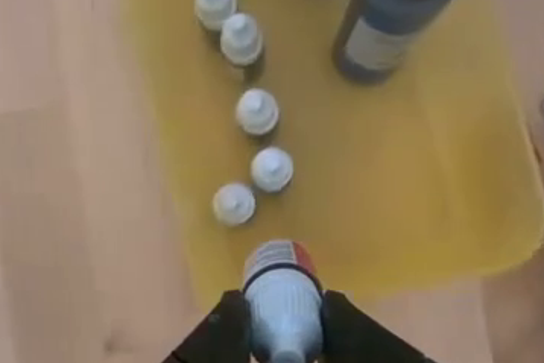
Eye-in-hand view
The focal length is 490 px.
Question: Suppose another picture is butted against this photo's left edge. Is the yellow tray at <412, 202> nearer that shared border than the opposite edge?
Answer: no

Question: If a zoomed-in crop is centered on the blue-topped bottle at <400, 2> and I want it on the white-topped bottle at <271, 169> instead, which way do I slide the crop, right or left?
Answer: left

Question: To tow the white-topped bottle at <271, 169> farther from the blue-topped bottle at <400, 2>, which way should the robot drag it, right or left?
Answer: left

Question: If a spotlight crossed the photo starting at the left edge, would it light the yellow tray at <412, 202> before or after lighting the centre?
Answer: after

